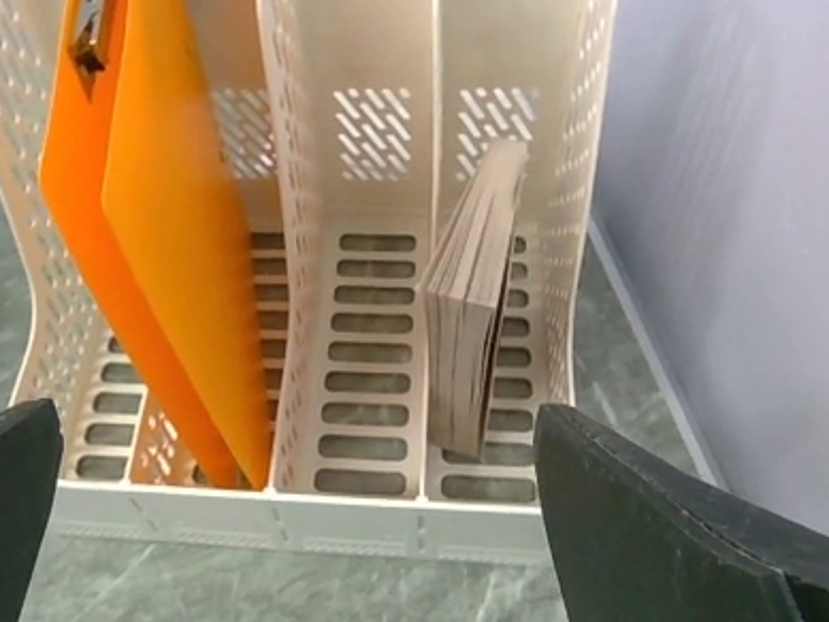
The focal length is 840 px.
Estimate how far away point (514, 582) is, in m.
0.492
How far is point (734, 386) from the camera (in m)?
0.516
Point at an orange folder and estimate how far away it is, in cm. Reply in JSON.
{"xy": [158, 218], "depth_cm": 34.9}
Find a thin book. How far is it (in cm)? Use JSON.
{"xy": [476, 324], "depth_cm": 39.9}
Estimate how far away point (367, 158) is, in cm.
58.0
